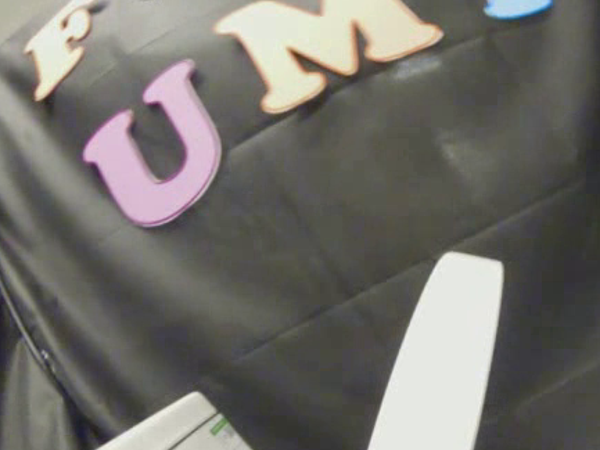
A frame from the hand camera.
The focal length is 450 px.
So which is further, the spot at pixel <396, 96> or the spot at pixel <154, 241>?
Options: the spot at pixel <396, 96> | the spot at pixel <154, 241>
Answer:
the spot at pixel <154, 241>
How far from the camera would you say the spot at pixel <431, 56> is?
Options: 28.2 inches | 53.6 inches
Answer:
28.2 inches
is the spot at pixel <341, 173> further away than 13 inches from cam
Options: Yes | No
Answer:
Yes
